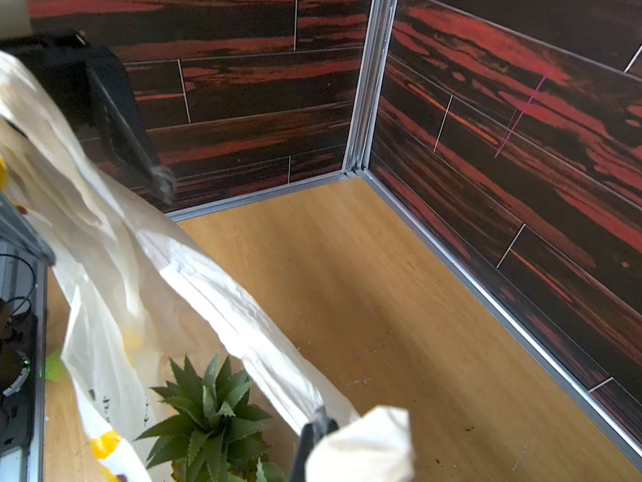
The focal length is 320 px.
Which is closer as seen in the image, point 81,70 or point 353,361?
point 81,70

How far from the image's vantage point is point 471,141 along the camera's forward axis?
59.7 cm

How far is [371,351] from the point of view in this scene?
52.0 cm

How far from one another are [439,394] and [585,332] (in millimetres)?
248

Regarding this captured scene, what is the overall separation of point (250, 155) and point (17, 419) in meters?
0.593

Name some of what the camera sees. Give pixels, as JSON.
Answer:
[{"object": "spiky leaves", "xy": [212, 408]}]

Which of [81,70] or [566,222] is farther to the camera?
[566,222]

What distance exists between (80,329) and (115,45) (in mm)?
539

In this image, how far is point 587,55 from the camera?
42.1 centimetres

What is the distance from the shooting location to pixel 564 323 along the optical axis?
53.7cm

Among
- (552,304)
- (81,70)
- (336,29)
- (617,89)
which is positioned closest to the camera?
(81,70)

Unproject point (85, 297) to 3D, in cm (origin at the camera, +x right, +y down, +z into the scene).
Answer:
(-12.1, 2.7, 16.0)

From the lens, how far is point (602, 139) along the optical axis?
0.426 meters

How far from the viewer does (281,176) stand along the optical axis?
2.773 feet

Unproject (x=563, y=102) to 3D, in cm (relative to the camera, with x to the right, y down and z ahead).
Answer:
(32.7, -17.3, 45.4)

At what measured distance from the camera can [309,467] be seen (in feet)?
0.245

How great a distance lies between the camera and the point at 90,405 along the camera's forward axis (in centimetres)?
17.2

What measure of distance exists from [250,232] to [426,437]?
46.8 centimetres
